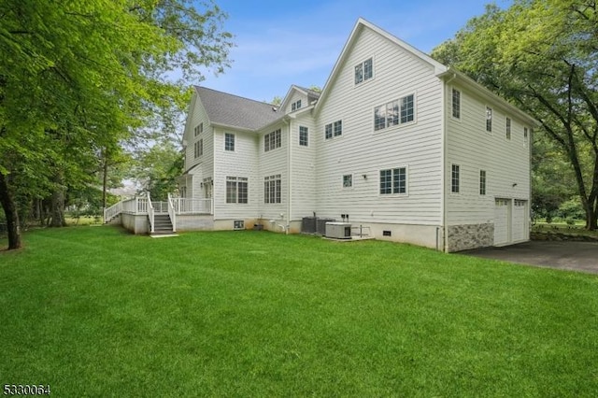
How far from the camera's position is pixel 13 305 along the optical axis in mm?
4930

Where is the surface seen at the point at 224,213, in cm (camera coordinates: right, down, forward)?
(-415, 81, 1645)

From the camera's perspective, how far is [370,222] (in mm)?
12438

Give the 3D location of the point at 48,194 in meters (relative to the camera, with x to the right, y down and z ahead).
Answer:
(-14.10, -0.24, 16.55)

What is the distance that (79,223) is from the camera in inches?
1023

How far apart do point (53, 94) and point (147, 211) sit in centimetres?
1162

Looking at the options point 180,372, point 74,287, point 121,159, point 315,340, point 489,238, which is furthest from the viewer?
point 121,159

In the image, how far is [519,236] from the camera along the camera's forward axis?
14.2 meters

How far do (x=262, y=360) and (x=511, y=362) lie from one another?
273 centimetres

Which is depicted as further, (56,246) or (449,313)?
(56,246)

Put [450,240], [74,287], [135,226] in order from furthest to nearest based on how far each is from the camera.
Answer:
1. [135,226]
2. [450,240]
3. [74,287]

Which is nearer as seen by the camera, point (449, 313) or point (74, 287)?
point (449, 313)

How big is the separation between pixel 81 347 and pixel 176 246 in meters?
7.18

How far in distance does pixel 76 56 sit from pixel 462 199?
11.5 metres

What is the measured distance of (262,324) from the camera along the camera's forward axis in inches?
162

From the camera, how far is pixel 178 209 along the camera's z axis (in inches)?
604

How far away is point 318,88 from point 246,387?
35544mm

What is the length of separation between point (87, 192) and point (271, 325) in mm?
30295

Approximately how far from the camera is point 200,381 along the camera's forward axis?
2881 mm

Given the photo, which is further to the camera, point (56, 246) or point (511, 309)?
point (56, 246)

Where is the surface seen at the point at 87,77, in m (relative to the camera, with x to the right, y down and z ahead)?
(-3.09, -1.78, 4.29)

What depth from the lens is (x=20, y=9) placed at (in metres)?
3.42

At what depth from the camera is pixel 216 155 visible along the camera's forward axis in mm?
16281
